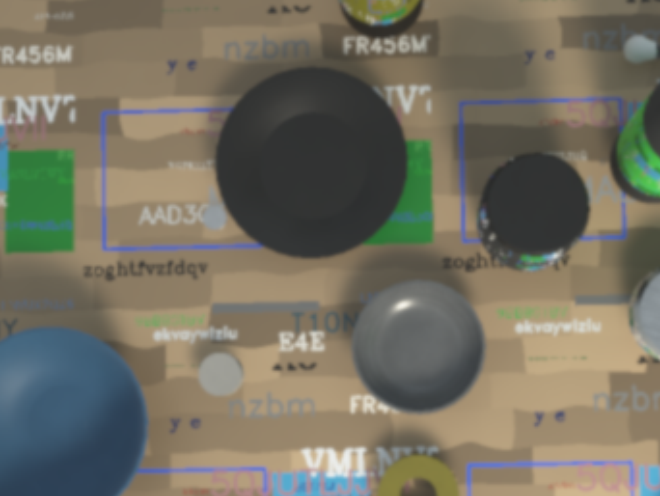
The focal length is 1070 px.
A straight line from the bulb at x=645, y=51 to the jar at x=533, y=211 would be 0.202 metres long.
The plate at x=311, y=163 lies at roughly 0.961 metres from the camera.
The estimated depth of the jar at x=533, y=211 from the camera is 0.837 metres.
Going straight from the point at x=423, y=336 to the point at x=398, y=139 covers 0.173 metres.
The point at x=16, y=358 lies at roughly 0.944 metres from the camera.
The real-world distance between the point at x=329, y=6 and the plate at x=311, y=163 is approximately 0.143 metres.
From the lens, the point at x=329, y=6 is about 0.980 metres away.
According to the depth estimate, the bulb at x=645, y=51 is 0.927 metres from the camera.
